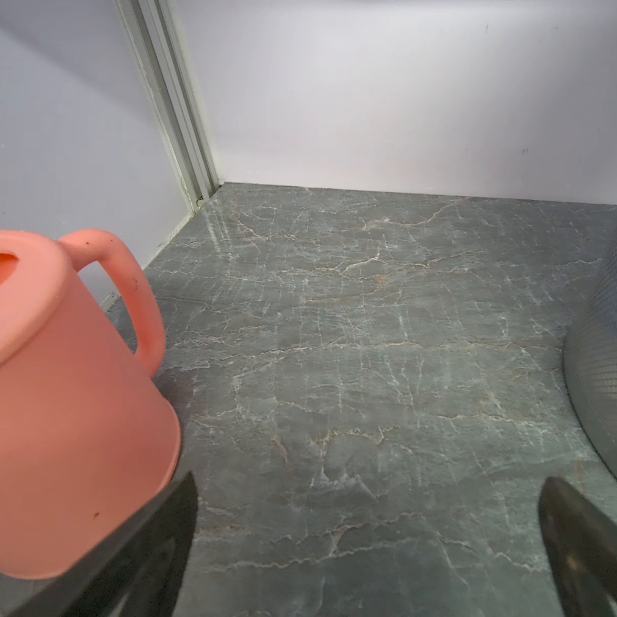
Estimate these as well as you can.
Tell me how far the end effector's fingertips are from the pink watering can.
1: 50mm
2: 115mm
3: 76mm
2
